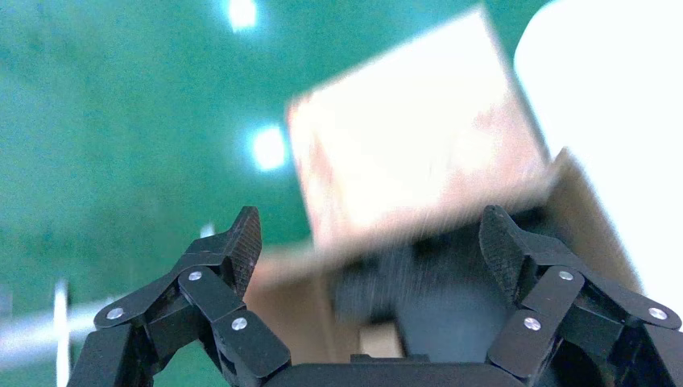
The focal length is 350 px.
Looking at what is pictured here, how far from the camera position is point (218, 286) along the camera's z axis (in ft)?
0.333

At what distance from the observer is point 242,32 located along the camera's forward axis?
51.1 centimetres

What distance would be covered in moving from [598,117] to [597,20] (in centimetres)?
10.0

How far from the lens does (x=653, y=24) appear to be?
1.119ft

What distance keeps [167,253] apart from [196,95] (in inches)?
10.02

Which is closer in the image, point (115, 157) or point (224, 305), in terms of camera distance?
point (224, 305)

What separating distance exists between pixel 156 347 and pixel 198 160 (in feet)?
1.570

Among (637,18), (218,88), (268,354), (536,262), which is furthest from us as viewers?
(218,88)

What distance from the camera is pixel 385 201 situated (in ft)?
1.424

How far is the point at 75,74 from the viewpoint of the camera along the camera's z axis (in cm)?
62.8

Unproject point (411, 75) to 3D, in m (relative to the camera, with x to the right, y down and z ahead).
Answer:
(0.085, -0.149, 0.426)

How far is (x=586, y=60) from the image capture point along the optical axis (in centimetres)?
36.3

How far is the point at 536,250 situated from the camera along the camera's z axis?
12.2 centimetres

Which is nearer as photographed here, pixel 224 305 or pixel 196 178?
pixel 224 305

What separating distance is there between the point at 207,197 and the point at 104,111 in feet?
0.875

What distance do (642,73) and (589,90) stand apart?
0.149 ft

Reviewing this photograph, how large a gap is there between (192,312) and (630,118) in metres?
0.429

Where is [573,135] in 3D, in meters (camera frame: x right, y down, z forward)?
(0.245, -0.066, 0.368)

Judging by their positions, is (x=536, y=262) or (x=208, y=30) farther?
(x=208, y=30)

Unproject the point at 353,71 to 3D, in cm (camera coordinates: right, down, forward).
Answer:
(1.5, -16.3, 45.0)

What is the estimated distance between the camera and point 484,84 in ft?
1.298

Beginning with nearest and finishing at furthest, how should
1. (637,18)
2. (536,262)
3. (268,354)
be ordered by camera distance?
(268,354) < (536,262) < (637,18)

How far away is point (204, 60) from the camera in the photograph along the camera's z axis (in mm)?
533
